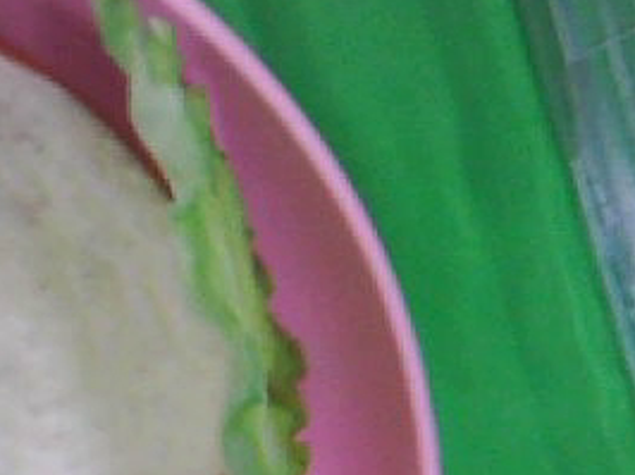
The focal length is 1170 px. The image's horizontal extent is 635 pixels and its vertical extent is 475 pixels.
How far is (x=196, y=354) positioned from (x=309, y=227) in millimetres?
29

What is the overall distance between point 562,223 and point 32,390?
0.129 metres

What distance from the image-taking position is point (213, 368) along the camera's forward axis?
0.606 ft

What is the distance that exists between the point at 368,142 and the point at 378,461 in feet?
0.210

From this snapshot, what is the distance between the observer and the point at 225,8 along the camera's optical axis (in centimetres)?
21.6

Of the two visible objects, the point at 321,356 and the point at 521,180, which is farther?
the point at 521,180

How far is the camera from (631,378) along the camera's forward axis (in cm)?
26.2

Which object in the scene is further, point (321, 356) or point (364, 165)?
point (364, 165)

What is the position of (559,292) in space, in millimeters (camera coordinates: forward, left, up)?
(253, -52, -12)

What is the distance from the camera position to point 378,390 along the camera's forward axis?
19.9 centimetres

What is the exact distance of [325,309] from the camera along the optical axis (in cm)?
20.0

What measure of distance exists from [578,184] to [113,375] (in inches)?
4.76

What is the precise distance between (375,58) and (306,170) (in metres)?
0.050

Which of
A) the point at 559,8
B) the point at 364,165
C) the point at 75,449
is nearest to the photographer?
the point at 75,449

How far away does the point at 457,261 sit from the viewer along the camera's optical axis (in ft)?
0.787

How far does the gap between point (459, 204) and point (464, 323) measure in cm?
2.4

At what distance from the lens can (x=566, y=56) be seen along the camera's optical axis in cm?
25.2

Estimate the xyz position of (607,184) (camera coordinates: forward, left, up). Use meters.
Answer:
(0.256, -0.062, 0.011)

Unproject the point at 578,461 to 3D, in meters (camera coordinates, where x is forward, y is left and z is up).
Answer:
(0.255, -0.056, -0.049)

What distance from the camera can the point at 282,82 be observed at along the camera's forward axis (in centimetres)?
22.1

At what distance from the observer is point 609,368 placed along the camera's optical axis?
26.0 centimetres

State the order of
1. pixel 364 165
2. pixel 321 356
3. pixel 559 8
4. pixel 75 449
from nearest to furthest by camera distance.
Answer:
pixel 75 449
pixel 321 356
pixel 364 165
pixel 559 8
